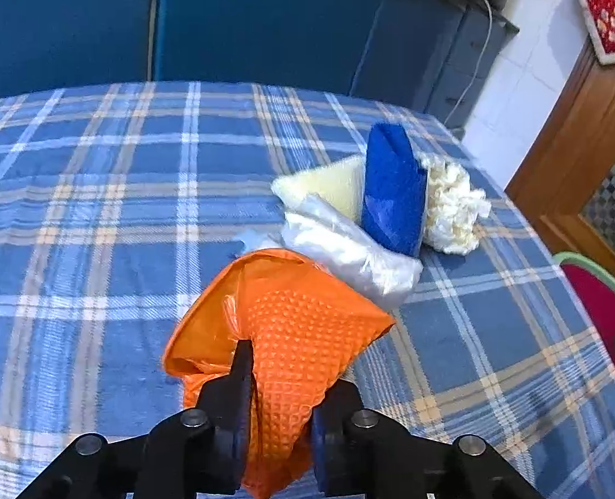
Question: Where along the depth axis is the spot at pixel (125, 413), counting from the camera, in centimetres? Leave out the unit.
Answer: 11.4

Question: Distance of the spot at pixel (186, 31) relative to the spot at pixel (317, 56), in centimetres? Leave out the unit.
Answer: 28.5

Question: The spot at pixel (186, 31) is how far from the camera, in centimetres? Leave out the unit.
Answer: 43.5

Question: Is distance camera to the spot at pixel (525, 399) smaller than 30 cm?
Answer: yes

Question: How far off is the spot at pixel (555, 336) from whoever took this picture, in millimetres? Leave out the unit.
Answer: 203

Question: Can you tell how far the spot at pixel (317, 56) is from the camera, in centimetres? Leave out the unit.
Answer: 62.8

